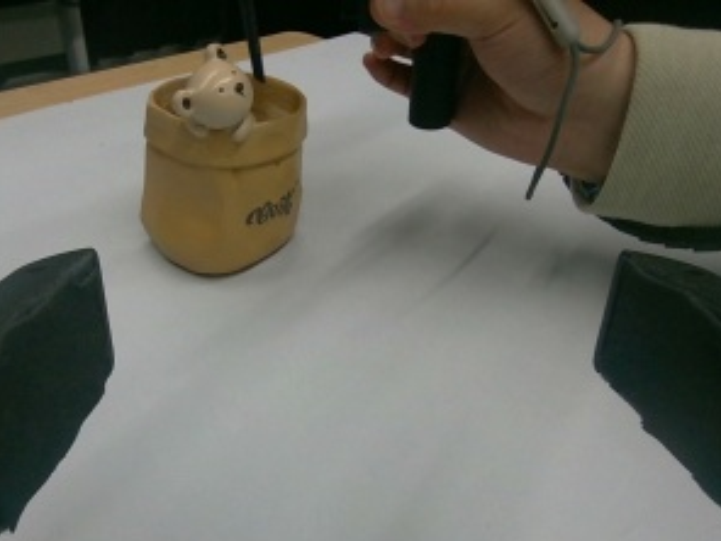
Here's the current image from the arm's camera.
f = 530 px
Could you tell me the width of the tan bear-decorated ceramic cup at pixel (222, 171)?
Answer:
Best guess: 7.5 centimeters.
What's the distance from my viewpoint to the tan bear-decorated ceramic cup at pixel (222, 171)?
Answer:
Roughly 23.5 centimeters from the viewpoint.
